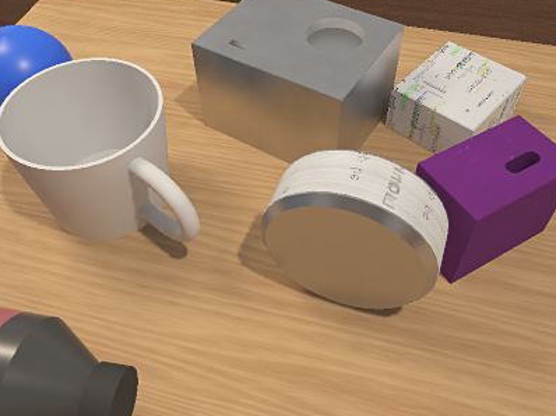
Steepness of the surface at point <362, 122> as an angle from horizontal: 90 deg
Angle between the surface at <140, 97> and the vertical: 6 deg
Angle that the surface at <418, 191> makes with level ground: 35 deg
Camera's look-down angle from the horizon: 52 deg
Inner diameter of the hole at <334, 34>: 4 centimeters
